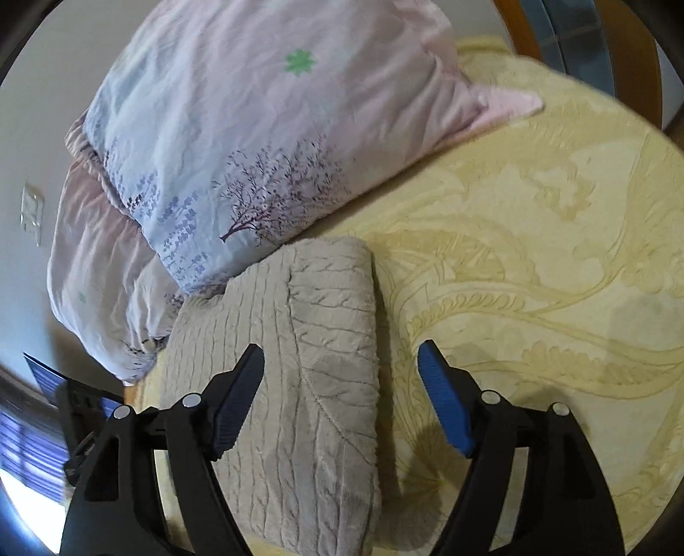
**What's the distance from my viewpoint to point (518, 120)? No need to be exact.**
Roughly 16 cm.

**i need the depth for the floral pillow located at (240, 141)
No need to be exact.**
Roughly 18 cm.

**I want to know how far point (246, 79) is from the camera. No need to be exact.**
Roughly 15 cm.

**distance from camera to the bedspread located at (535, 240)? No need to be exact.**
Roughly 13 cm.

